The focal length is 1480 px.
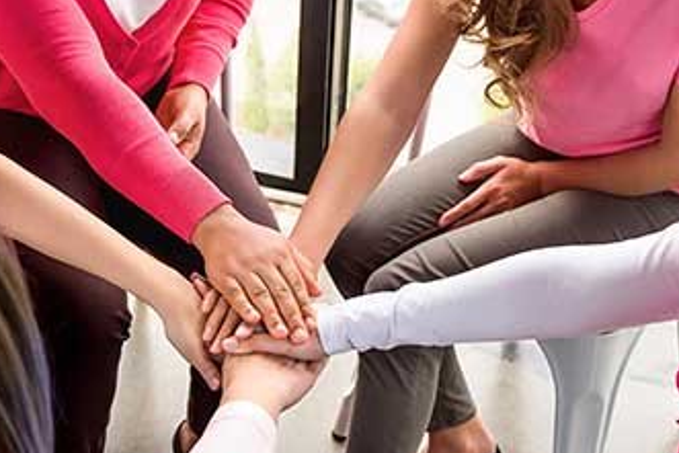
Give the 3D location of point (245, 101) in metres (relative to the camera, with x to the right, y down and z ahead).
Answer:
(-0.18, -0.24, 2.86)

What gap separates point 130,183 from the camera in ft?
6.29

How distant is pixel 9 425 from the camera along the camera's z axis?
99 centimetres

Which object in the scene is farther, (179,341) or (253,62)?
(253,62)

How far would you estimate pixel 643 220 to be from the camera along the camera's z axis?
1958 mm

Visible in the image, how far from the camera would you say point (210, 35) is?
216 centimetres

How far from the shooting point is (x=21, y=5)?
186 cm

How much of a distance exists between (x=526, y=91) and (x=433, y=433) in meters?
0.57

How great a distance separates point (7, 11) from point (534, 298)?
0.75 m

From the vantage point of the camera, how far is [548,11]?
1938mm

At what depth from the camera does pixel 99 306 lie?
6.25ft

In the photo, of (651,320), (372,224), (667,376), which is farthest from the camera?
(667,376)

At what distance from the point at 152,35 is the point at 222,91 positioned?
32 centimetres

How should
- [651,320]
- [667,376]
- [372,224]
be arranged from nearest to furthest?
[651,320], [372,224], [667,376]

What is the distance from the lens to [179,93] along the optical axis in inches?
83.3

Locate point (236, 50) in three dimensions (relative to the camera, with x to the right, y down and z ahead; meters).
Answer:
(-0.17, -0.30, 2.50)

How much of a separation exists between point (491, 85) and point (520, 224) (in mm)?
215

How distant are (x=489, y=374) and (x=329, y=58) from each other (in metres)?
0.62

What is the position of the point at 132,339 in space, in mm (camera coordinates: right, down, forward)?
(-357, 194, 2536)

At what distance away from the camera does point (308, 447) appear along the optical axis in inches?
93.4

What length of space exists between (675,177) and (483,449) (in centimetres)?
57
